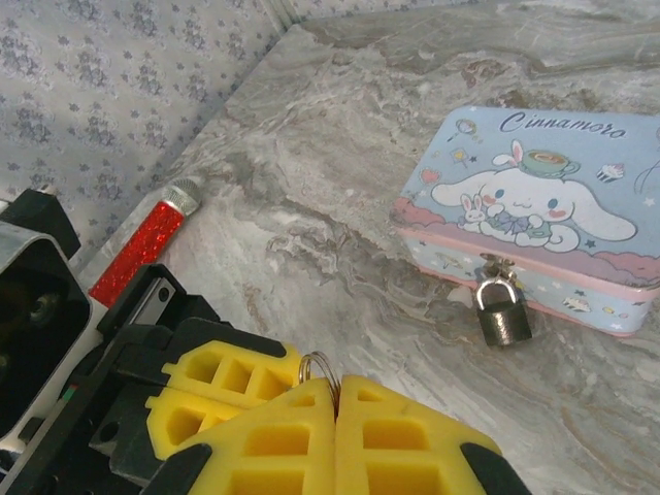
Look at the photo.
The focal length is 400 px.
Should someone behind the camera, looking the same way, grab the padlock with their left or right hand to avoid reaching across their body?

Right.

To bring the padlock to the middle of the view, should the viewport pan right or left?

Right.

